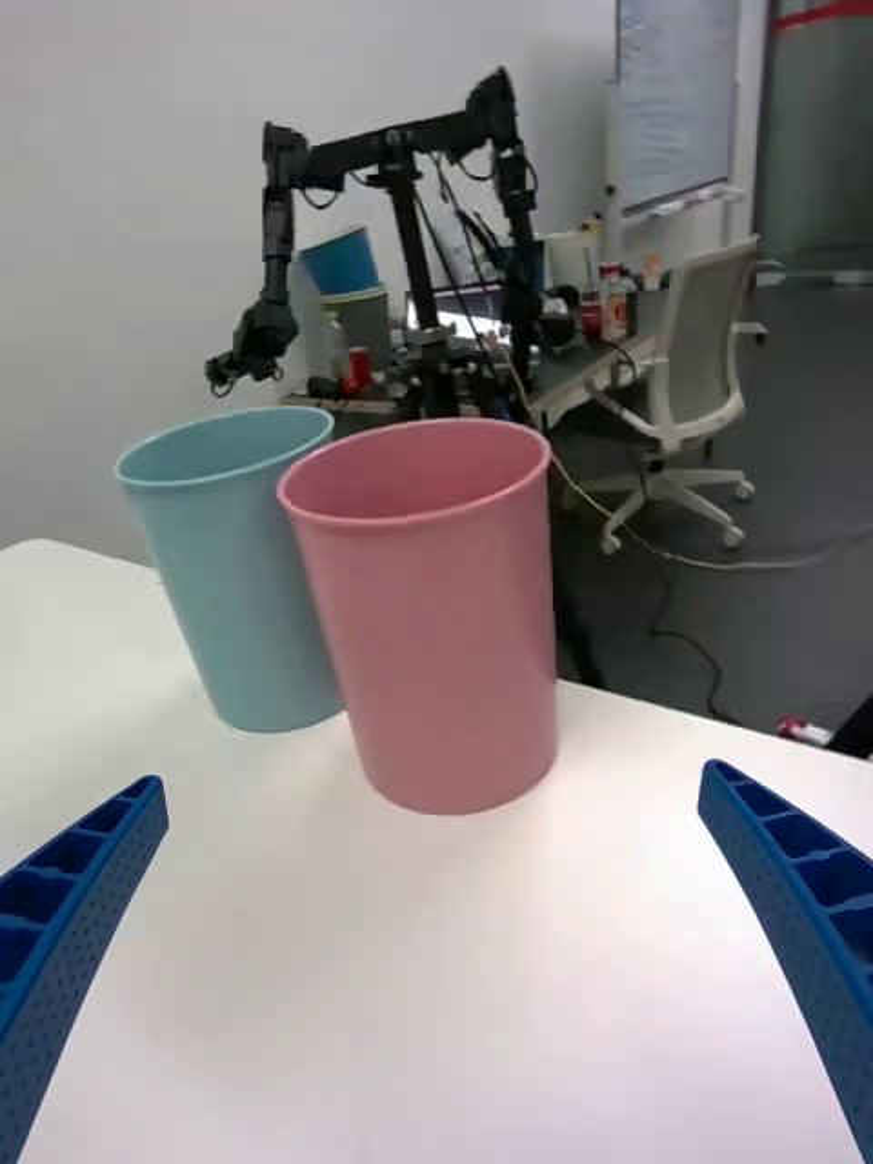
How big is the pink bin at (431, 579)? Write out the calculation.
Physical span: about 26.4 cm
Edges: (412, 424), (424, 811)
Span in pixels = sqrt((424 - 412)^2 + (811 - 424)^2) = 387 px
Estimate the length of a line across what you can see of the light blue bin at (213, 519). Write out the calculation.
Physical span: about 25.8 cm
Edges: (223, 415), (233, 724)
Span in pixels = sqrt((233 - 223)^2 + (724 - 415)^2) = 309 px
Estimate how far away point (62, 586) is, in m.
0.876
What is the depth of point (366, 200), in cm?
218.4
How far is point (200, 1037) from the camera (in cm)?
37.0
